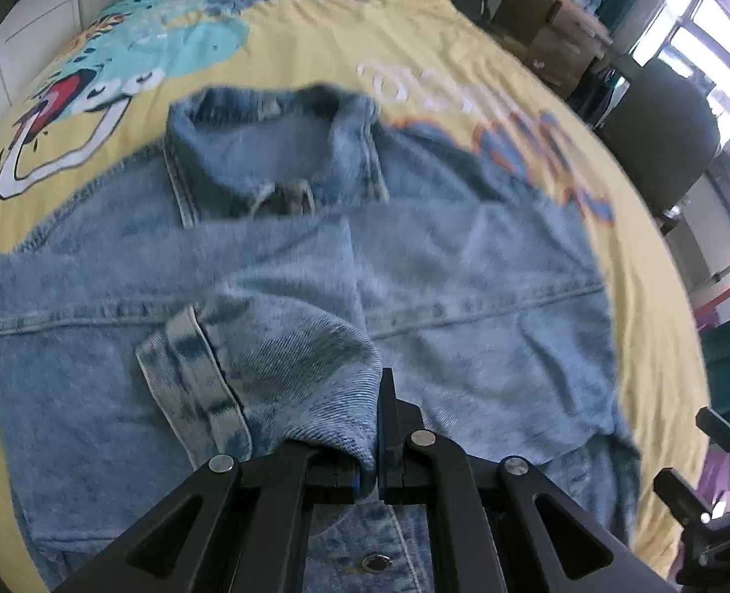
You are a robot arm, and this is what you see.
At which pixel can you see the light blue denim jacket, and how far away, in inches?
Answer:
(464, 271), 7.5 inches
